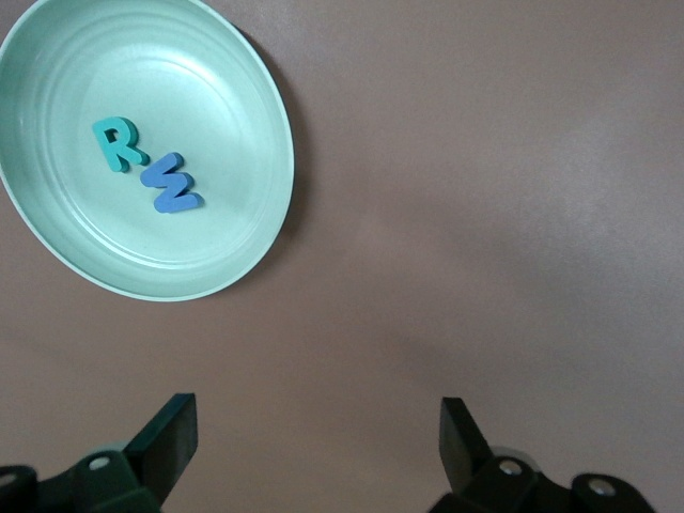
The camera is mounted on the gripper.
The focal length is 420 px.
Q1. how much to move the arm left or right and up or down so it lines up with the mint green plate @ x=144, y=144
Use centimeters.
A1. left 12.7 centimetres, then up 13.1 centimetres

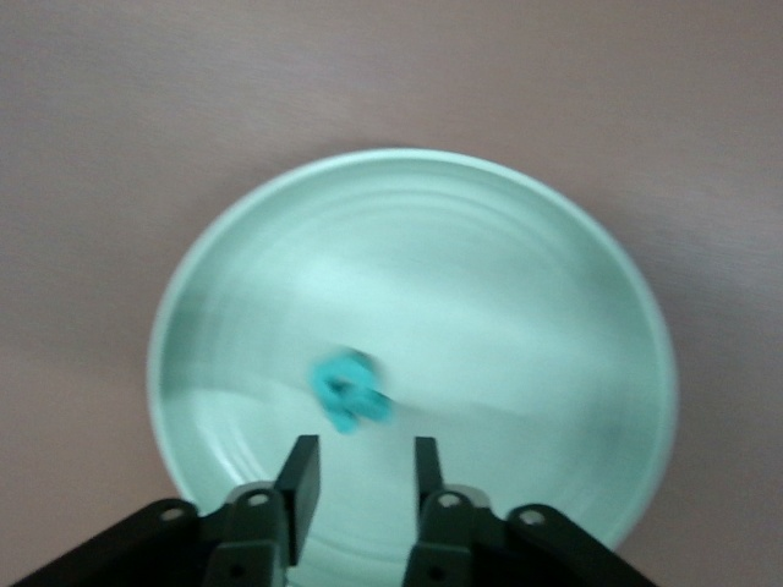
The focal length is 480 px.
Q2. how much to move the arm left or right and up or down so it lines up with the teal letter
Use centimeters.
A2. left 0.9 centimetres, then up 2.0 centimetres

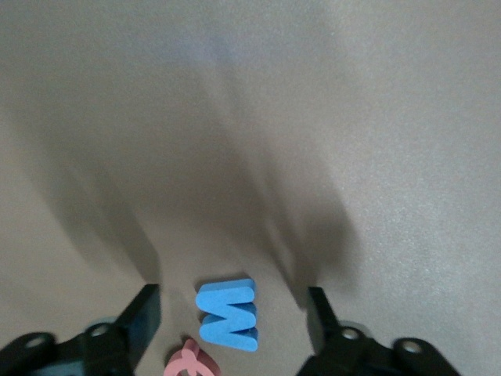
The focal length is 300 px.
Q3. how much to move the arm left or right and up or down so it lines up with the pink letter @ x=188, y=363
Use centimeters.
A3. left 2.5 centimetres, then down 3.3 centimetres

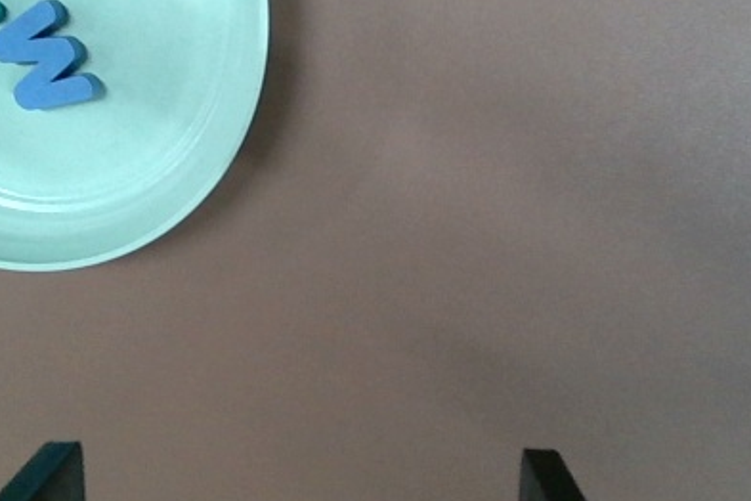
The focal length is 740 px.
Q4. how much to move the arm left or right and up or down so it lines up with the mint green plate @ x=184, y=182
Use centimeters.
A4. left 5.2 centimetres, then up 6.0 centimetres

